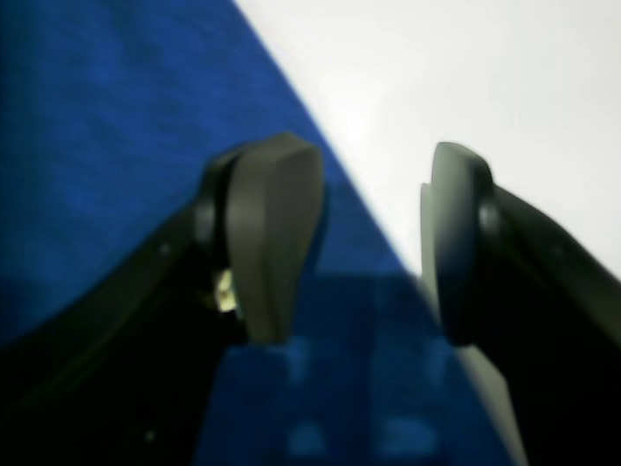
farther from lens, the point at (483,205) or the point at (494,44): The point at (494,44)
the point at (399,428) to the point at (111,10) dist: 6.1 in
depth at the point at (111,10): 6.1 in
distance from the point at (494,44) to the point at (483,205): 3.6 in
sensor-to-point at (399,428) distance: 5.6 in
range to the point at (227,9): 6.0 in
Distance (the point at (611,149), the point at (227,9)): 5.2 in
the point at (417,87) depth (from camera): 5.9 in
